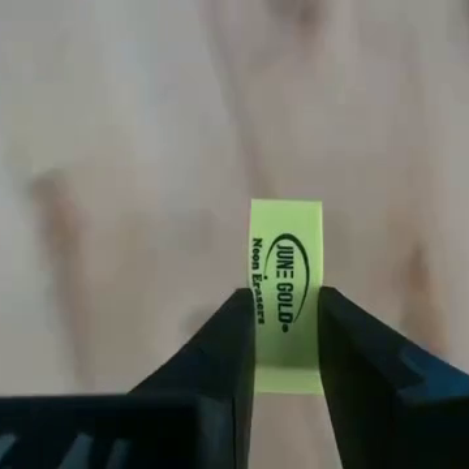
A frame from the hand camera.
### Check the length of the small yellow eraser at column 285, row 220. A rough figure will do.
close to 5 cm

